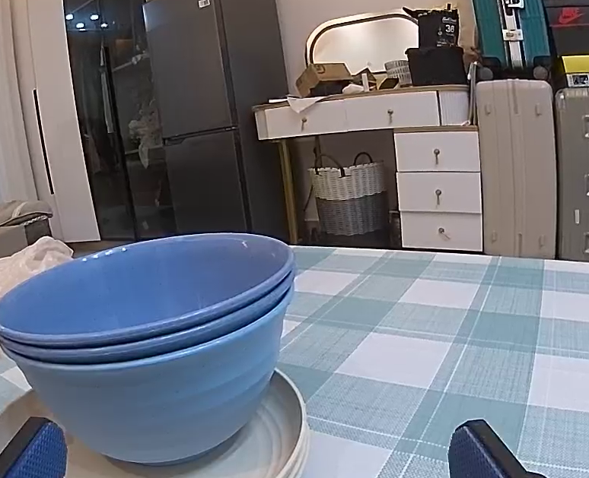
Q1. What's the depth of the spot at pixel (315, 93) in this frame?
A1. ~2.27 meters.

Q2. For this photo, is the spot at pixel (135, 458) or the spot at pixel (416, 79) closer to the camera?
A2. The spot at pixel (135, 458).

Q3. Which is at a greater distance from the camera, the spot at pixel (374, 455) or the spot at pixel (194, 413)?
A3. The spot at pixel (374, 455).

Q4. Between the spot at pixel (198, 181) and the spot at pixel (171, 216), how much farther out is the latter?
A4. ~0.44 meters.

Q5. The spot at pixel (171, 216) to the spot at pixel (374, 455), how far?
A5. ~2.98 meters.

